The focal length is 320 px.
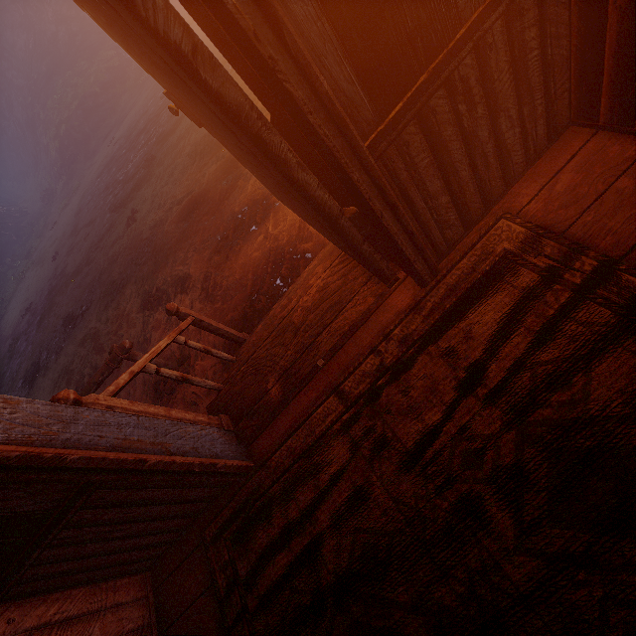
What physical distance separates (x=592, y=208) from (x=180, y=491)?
8.43 ft

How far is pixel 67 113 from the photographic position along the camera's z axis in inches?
784

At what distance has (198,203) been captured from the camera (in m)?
6.77

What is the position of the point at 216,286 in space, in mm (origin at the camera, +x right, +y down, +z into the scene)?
(-1605, -493, 5012)

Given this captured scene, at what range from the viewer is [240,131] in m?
1.10

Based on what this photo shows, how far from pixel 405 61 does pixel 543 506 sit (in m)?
1.65

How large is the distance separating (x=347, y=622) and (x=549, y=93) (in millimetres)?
2523

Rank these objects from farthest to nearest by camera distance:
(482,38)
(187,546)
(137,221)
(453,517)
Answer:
(137,221), (187,546), (453,517), (482,38)

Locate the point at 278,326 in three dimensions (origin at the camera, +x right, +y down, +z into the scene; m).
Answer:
(-0.29, 0.06, 2.32)

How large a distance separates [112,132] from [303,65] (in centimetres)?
2310

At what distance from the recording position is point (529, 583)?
1.10 metres

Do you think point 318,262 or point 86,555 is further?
point 318,262

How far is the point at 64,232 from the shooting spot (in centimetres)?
1506

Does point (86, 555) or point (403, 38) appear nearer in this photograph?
point (403, 38)

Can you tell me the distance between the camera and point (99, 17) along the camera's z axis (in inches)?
56.8

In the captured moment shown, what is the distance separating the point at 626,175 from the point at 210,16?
1773 millimetres

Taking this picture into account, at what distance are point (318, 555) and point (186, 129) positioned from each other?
36.1 feet

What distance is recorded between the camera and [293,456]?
1.86m

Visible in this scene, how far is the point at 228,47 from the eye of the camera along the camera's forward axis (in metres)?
0.91

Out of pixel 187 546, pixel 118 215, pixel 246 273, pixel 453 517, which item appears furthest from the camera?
pixel 118 215

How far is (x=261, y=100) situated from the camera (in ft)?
3.67

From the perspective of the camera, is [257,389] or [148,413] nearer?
[148,413]

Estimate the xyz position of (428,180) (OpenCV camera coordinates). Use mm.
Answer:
(488, -606, 1400)
